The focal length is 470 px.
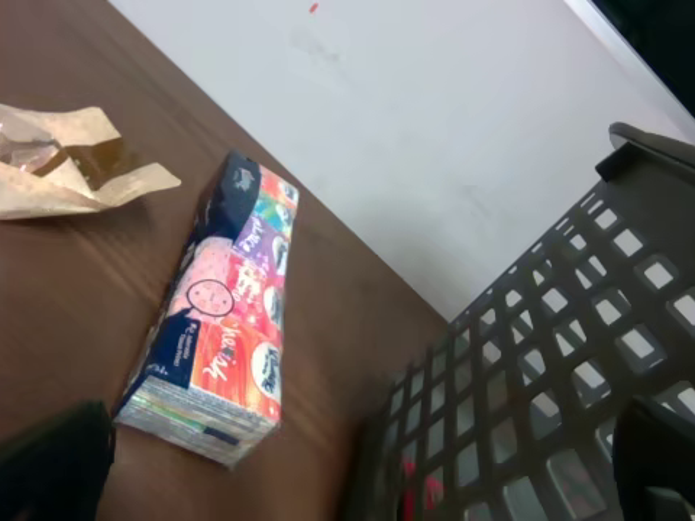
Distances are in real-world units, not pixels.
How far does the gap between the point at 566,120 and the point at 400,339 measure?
1.036 ft

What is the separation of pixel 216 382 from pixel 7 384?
0.097m

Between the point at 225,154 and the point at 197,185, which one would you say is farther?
the point at 225,154

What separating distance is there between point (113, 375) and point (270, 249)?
0.415ft

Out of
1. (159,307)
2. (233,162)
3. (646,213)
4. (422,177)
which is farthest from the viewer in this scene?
(422,177)

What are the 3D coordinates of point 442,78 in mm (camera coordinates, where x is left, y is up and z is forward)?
(-110, 211, 549)

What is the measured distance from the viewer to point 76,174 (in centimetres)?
27.1

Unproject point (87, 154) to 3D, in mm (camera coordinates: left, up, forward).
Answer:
(191, 78, 337)

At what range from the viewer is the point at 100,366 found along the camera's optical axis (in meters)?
0.254

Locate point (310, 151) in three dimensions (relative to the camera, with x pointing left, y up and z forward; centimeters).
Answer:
(4.9, 14.2, 61.3)

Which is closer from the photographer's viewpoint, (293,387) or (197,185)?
(293,387)

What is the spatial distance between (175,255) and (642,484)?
1.090ft

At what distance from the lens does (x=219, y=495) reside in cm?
25.5

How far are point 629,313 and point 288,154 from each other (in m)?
0.490

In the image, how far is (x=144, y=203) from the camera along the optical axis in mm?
369

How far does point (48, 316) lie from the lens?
25.1 centimetres

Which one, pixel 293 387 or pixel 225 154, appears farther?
pixel 225 154

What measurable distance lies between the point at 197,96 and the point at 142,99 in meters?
0.108

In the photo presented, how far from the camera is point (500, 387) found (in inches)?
9.63

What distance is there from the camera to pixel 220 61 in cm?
58.5

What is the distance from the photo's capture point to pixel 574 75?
525 millimetres

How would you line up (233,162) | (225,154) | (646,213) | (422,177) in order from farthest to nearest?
(422,177), (225,154), (233,162), (646,213)

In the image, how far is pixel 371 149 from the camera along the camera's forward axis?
0.598 meters
